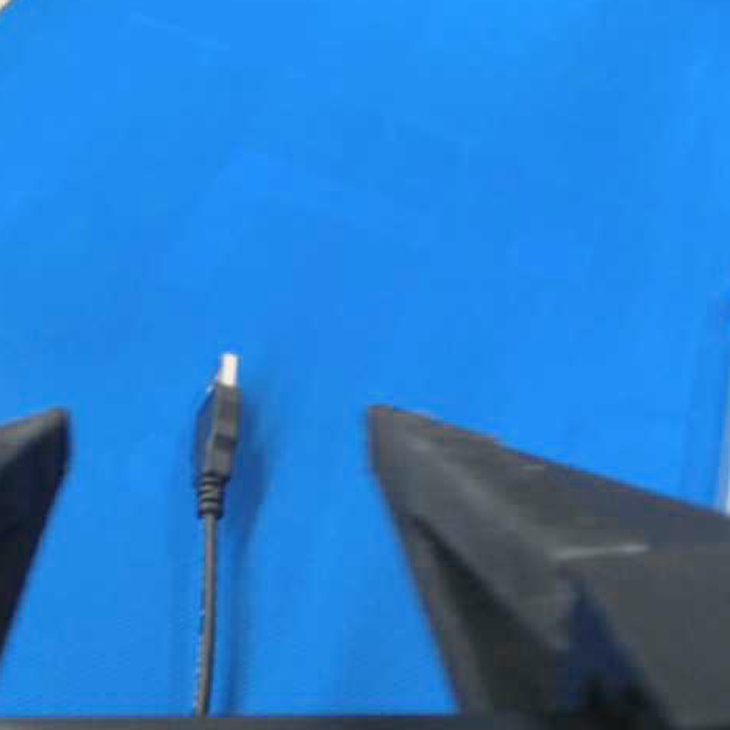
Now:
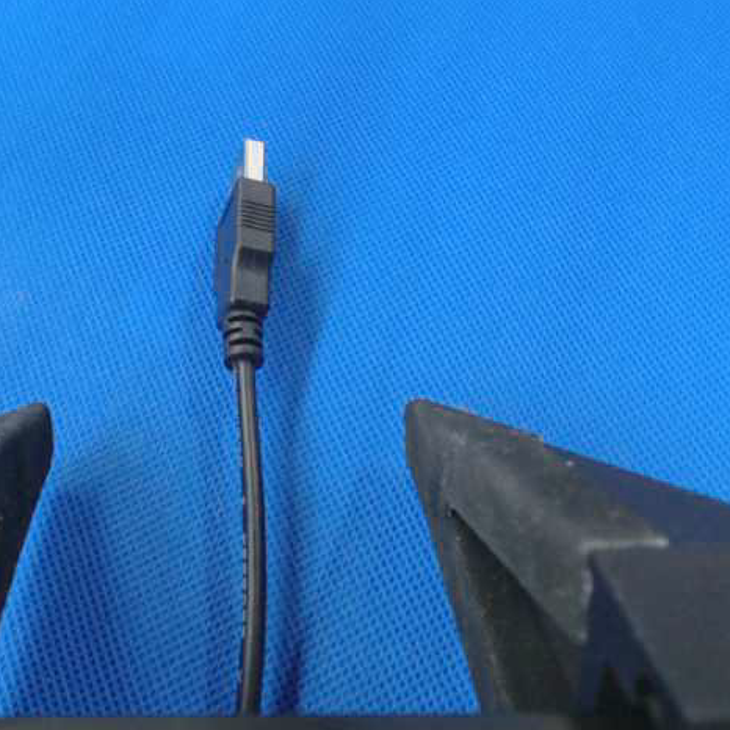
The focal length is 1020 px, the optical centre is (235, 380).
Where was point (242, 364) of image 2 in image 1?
[208, 516]
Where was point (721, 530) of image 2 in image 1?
on the gripper
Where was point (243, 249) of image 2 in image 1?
[217, 434]
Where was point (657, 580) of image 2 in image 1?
on the gripper
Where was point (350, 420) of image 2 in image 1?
[282, 566]
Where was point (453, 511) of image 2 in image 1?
on the gripper
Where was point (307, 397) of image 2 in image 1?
[254, 546]
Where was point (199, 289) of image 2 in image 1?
[184, 460]
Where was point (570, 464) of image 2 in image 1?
on the gripper
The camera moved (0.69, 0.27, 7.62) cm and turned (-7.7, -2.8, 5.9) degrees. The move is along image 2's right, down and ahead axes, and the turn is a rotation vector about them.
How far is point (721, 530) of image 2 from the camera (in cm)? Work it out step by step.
Match in image 1: it moves with the camera, so can't triangulate
Depth ≈ 9.7 cm
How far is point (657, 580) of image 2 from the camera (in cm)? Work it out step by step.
Match in image 1: it moves with the camera, so can't triangulate
Depth ≈ 8.7 cm
